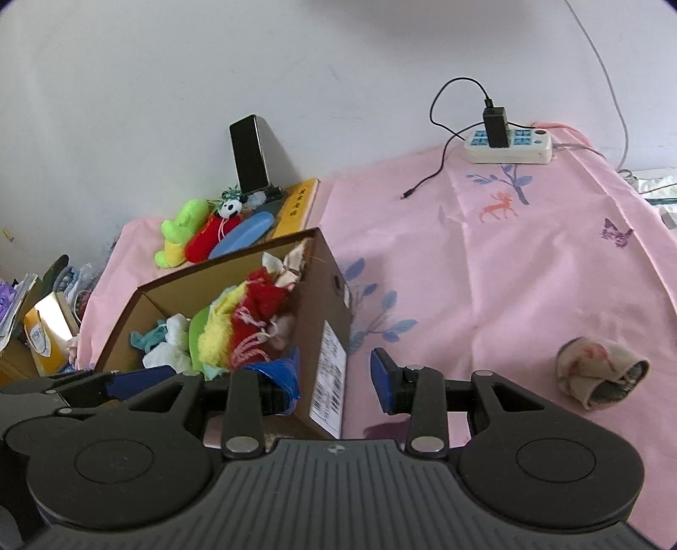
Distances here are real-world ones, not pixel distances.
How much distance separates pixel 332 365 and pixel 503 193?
1.197ft

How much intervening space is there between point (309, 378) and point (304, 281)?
0.08m

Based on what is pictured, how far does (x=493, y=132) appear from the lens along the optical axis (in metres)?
0.45

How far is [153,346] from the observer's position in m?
0.36

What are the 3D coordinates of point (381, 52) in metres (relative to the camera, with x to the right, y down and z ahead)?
(0.080, -0.420, 0.480)

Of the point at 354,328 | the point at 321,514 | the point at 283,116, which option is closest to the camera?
the point at 321,514

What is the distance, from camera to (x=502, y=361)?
25.7 cm

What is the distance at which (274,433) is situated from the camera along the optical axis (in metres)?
0.23

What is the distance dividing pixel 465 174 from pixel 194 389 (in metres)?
0.54

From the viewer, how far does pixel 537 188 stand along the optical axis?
405 mm

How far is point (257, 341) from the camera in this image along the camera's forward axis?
0.25 meters

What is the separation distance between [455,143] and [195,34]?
59.4cm

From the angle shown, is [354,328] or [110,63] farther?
[110,63]

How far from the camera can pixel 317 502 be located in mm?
42

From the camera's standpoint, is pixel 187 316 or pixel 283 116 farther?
pixel 283 116

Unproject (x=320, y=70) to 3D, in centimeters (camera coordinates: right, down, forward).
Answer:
(-3.4, -39.7, 51.7)

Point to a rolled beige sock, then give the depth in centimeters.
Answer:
[601, 372], 16.6 centimeters

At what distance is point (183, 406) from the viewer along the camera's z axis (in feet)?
0.22
